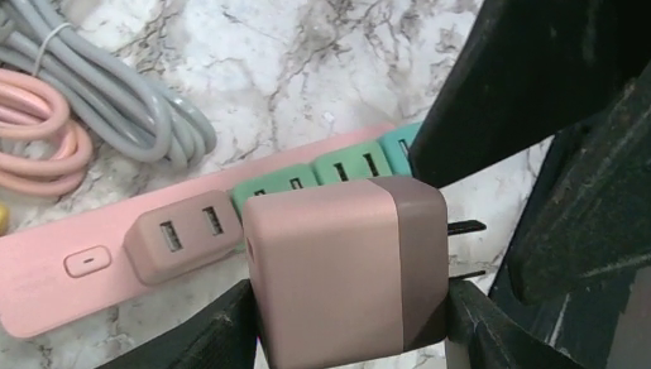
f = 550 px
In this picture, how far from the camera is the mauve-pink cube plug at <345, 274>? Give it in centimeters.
12.2

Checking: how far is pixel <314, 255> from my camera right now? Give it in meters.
0.120

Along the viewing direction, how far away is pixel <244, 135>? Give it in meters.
0.332

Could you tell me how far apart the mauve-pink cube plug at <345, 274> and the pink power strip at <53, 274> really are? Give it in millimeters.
172

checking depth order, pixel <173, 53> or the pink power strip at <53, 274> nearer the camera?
pink power strip at <53, 274>

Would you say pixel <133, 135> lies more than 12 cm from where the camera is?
Yes

